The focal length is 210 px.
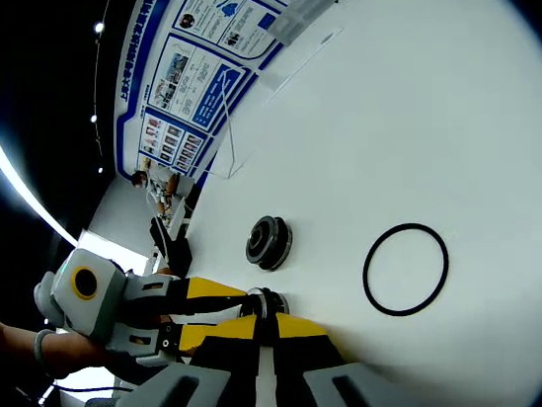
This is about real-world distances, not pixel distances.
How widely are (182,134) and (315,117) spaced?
3.079 metres

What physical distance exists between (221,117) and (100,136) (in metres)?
2.480

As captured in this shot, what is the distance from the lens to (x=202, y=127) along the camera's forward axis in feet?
8.864

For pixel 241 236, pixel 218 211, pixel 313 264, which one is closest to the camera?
pixel 313 264

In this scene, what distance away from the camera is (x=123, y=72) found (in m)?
1.858

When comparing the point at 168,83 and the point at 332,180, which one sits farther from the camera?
the point at 168,83

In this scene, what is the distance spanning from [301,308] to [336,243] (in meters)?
0.047

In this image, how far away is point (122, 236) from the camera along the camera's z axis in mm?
3664

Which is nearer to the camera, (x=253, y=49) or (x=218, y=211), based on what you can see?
(x=218, y=211)

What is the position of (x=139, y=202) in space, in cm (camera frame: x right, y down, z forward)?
(-292.7, -7.5, 401.0)

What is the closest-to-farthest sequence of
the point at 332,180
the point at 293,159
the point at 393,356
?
the point at 393,356
the point at 332,180
the point at 293,159

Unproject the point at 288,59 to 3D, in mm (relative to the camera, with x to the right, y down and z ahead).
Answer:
(62, -488, 584)

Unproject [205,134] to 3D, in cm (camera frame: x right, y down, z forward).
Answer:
(-93.4, -100.4, 281.0)

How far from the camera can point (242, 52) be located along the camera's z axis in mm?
1759

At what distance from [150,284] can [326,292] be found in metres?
0.149

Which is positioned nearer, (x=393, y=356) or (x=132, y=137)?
(x=393, y=356)

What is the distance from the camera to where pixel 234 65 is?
1896mm

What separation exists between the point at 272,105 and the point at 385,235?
0.409 m

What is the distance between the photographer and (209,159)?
3.237 meters

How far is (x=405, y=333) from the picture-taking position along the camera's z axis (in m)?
0.061

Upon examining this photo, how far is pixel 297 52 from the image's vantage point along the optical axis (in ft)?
1.719

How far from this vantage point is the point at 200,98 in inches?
89.55

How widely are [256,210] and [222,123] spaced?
268.9 cm
